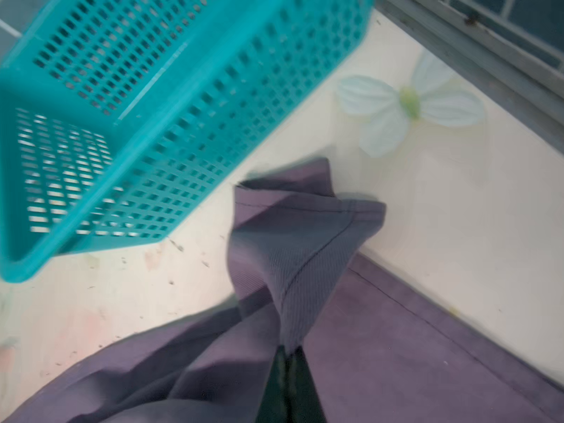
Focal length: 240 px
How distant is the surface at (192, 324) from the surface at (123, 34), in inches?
12.3 in.
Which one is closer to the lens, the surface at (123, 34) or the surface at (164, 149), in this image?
The surface at (164, 149).
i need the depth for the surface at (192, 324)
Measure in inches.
8.4 in.
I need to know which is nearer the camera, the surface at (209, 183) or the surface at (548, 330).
The surface at (548, 330).
